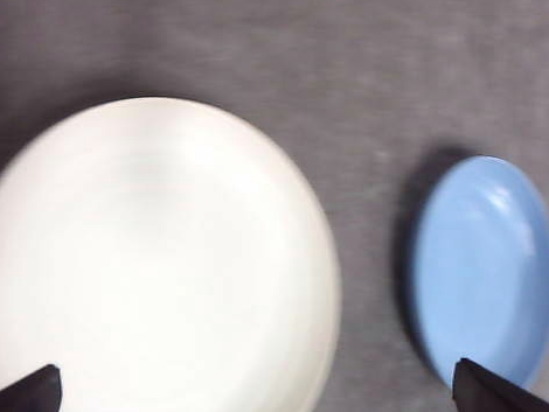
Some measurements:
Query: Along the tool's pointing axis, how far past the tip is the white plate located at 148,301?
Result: 14.8 cm.
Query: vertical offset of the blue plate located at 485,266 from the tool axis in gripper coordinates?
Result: Down: 9.9 cm.
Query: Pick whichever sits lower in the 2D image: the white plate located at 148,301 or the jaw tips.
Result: The jaw tips.
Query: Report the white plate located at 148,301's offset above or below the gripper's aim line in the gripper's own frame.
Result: Down: 5.3 cm.
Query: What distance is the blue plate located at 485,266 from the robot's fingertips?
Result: 37.4 cm.
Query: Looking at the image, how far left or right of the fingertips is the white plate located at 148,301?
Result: Left: 6.0 cm.
